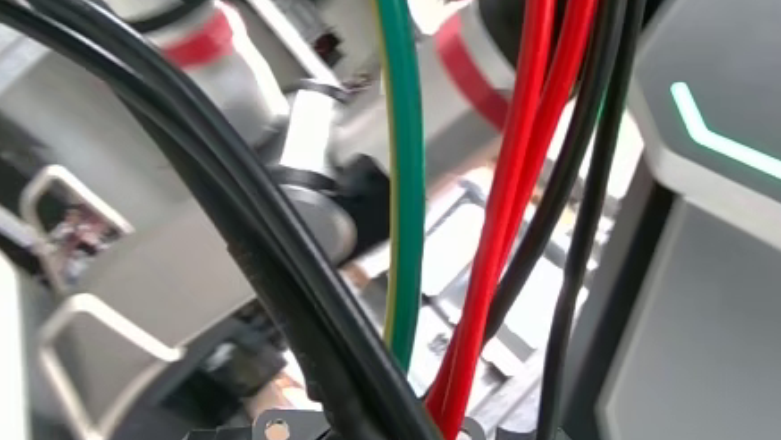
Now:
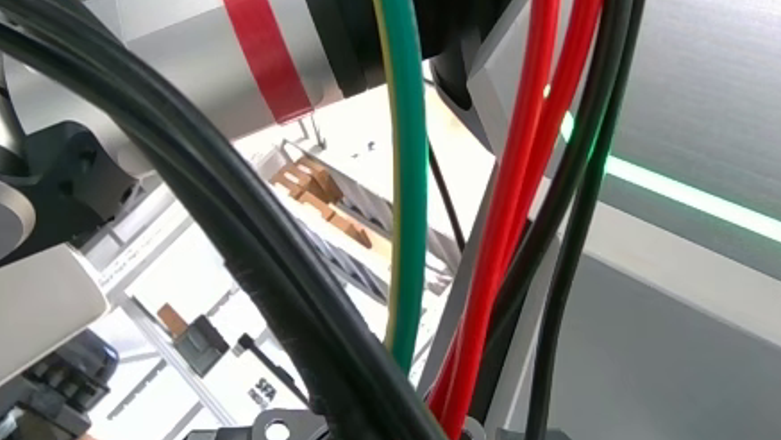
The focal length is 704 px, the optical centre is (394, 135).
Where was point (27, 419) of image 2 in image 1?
[237, 353]
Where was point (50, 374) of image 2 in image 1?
[253, 316]
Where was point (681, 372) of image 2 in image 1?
[777, 305]
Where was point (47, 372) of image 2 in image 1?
[250, 314]
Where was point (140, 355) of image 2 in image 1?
hidden
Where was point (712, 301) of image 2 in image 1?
out of view
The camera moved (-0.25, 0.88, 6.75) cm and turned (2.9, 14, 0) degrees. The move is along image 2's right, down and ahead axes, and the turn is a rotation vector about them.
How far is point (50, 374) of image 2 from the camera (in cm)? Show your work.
Same point in image 1: (253, 316)
Lens distortion: small
Corrected for the turn = (253, 316) rotated by (-2.9, -14, 0) degrees = (57, 372)
Shift in x = 57 - 50 = 7 px, too small to triangulate
Estimated depth: about 212.0 cm
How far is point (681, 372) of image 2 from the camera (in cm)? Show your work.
Same point in image 1: (777, 305)
Lens distortion: small
Corrected for the turn = (777, 305) rotated by (-2.9, -14, 0) degrees = (580, 326)
Shift in x = 580 - 681 = -101 px
Pixels from centre = 580 - 394 = 186 px
Depth = (focal length * move right - pixels from centre * move ahead) / shift = (704 * (-0.25) - 186 * 6.75) / (-101) = (-176 - 1255.5) / (-101) = -1431.5 / (-101) = 14.2 cm
